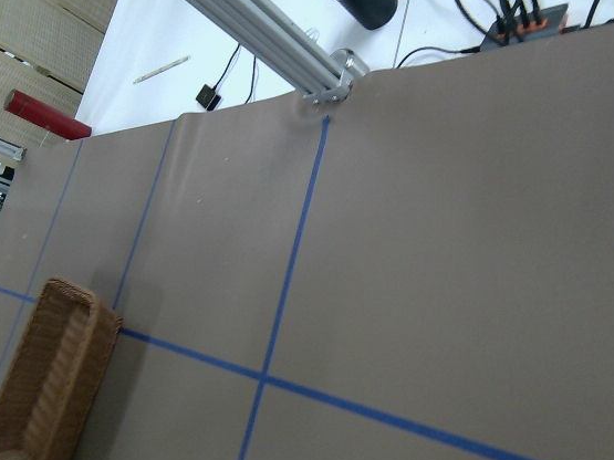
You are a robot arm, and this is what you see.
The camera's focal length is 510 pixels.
Is the gap between the camera and the spot at (x=600, y=89) smaller than 80 cm? Answer yes or no.

yes

So how far is the spot at (x=321, y=432) from the spot at (x=402, y=440) (cm)?

roughly 9.2 cm

Please report the distance between the lens and the spot at (x=402, y=440). [cm]

It's 48.0 cm away.

Is the gap between the camera and the spot at (x=532, y=100) smaller than 20 cm? Answer yes or no.

no

Depth reading at the spot at (x=321, y=432) (cm)?

The depth is 53.2 cm.

Find the depth of the spot at (x=547, y=178). [cm]

49.7 cm.

